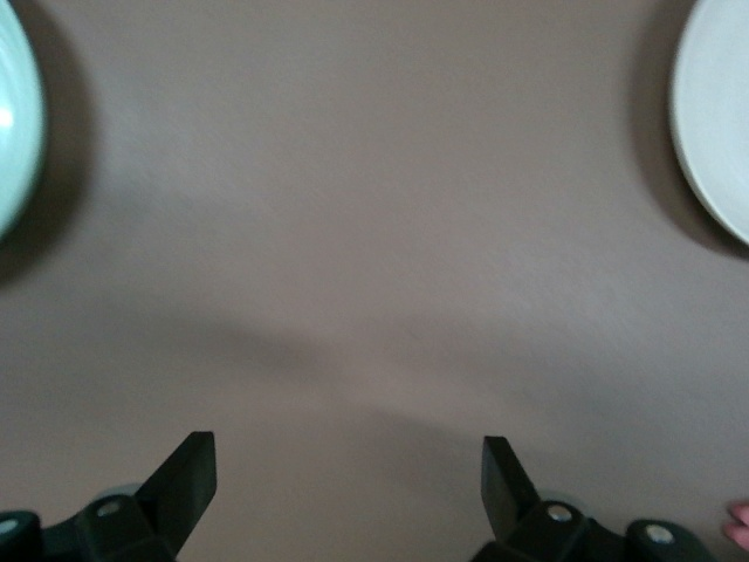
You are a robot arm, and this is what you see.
Prompt: How much does the wrist need to advance for the fingertips to be even with the pale mint green plate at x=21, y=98?
A: 8 cm B: 5 cm
Response: A: 8 cm

Prompt: Tool frame: the pale mint green plate's up/down offset from the tool axis?
A: down: 15 cm B: up: 15 cm
Response: B: up: 15 cm

Prompt: Give the horizontal offset in the image from the fingertips to the pale mint green plate.
A: left: 17 cm B: right: 17 cm
Response: A: left: 17 cm

